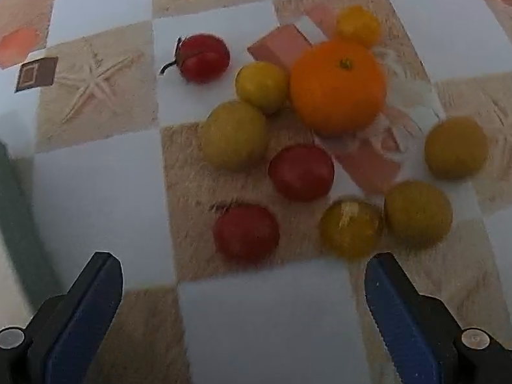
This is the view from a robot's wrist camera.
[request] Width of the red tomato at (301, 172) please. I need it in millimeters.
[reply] 24
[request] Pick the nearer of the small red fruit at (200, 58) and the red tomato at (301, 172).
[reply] red tomato
